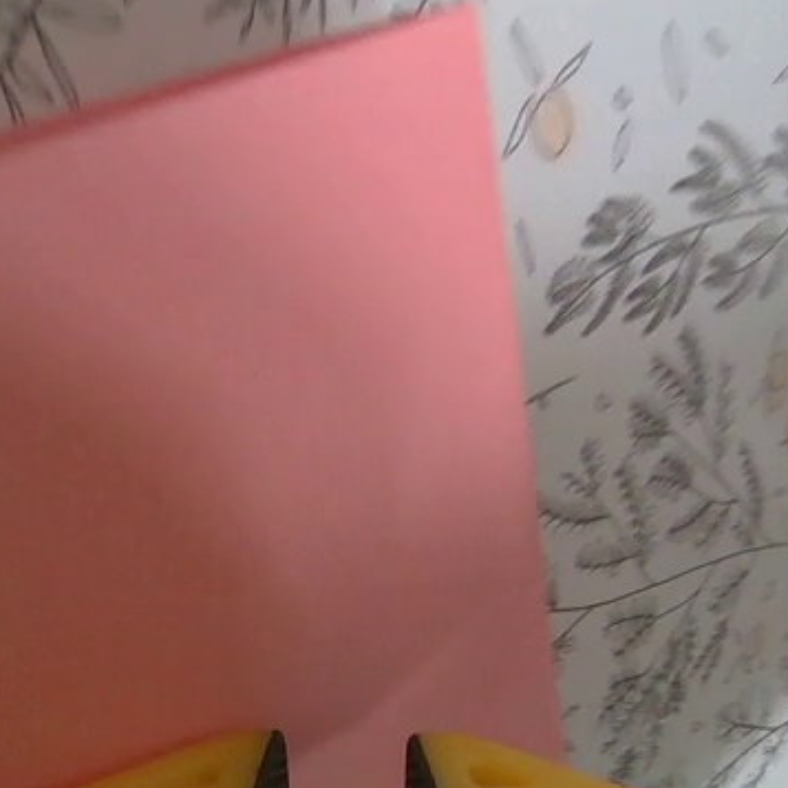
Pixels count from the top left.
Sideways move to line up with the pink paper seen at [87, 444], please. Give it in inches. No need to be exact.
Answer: From here, 1 inch to the left.
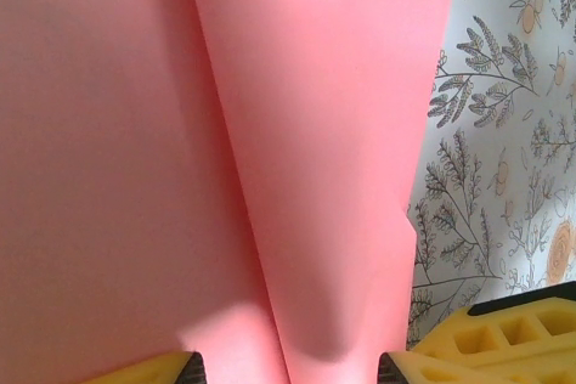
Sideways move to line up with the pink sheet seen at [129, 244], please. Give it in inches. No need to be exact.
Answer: From here, 1 inch to the left.
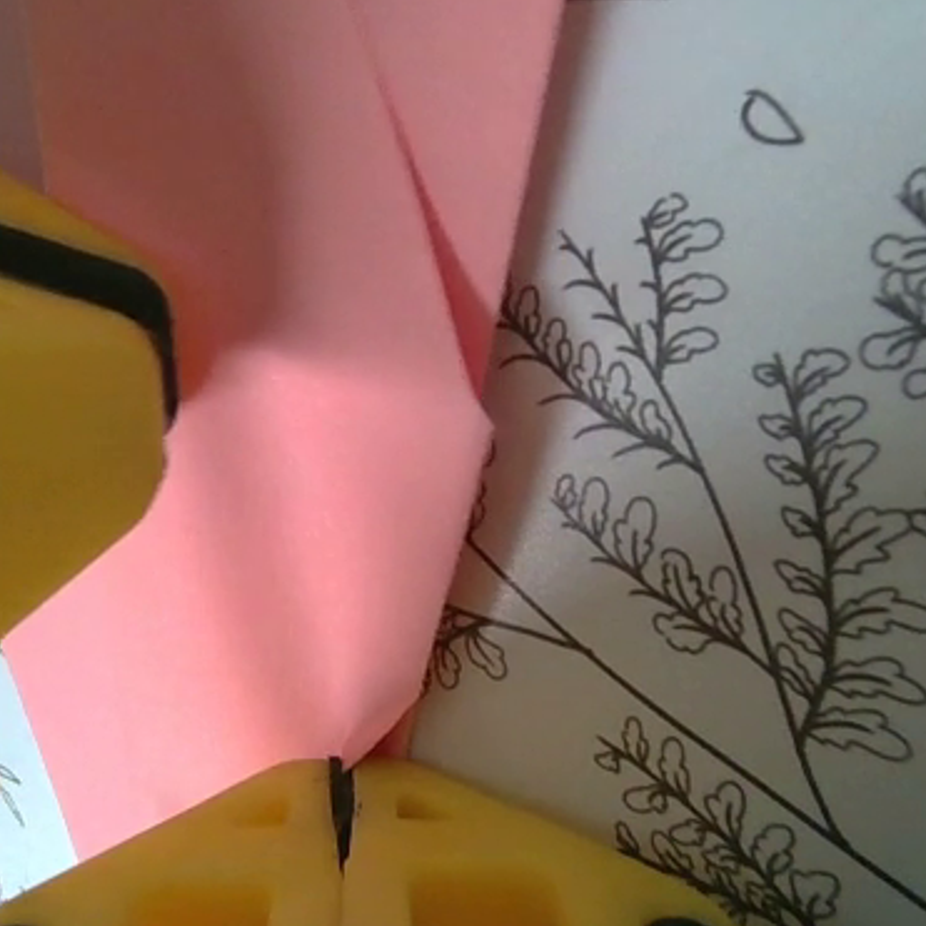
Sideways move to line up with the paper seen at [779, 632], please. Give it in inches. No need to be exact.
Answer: From here, 1 inch to the right.
